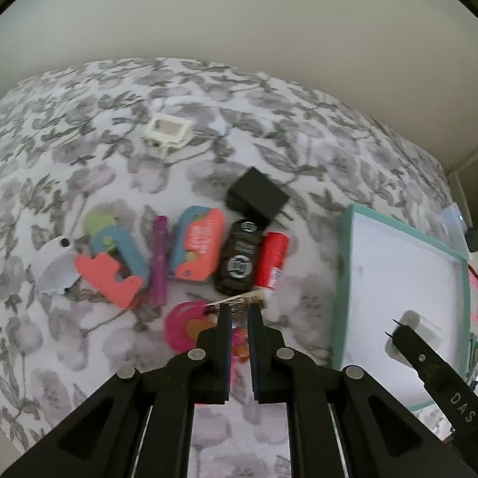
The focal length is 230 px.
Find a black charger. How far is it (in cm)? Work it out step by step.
Position in the image: (258, 198)
Edges: (235, 181), (276, 216)
Size in pixels = √((276 - 235)² + (216 - 181)²) = 54 px
Physical size ≈ 5.0 cm
Depth = focal length · physical size / size in pixels = 230 · 5.0 / 54 = 21.3 cm
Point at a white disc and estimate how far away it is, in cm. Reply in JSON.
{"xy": [56, 268], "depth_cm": 16.7}
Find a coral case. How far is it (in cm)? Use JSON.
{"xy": [197, 246], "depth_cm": 18.9}
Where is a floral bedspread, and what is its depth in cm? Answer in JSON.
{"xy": [54, 165], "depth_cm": 21.1}
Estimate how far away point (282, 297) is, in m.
0.207
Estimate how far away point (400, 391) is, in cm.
18.6
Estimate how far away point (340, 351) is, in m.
0.172
